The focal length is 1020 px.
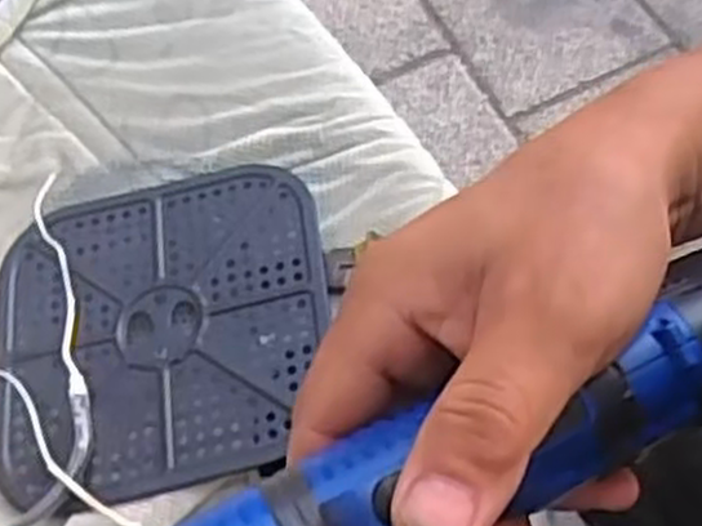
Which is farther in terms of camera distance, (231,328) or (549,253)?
(231,328)

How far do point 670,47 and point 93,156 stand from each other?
2.551ft

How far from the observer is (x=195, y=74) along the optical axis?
776 millimetres

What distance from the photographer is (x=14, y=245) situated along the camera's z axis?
0.720 metres

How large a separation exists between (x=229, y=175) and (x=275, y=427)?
190 millimetres

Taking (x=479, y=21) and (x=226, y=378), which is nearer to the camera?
(x=226, y=378)

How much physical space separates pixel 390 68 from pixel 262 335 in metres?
0.644

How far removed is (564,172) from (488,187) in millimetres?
23

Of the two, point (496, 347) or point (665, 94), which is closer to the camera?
point (496, 347)

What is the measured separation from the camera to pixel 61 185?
2.465 feet

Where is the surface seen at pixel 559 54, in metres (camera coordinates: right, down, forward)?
(0.257, -0.257, 1.230)

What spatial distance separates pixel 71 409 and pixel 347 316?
411 mm

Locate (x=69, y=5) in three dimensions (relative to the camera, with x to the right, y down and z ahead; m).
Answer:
(-0.214, -0.197, 0.804)

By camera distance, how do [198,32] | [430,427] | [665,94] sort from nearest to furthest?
1. [430,427]
2. [665,94]
3. [198,32]

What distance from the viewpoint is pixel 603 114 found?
1.000 ft

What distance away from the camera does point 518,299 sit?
0.263 metres

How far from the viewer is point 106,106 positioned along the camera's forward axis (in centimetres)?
77.3

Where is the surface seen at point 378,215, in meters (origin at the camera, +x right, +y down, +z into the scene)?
(0.019, -0.032, 0.697)

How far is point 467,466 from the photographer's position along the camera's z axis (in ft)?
0.819

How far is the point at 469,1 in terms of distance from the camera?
1276 millimetres

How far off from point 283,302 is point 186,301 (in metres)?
0.067

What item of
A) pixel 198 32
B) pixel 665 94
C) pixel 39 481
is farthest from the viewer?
pixel 198 32

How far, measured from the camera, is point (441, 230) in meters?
0.287
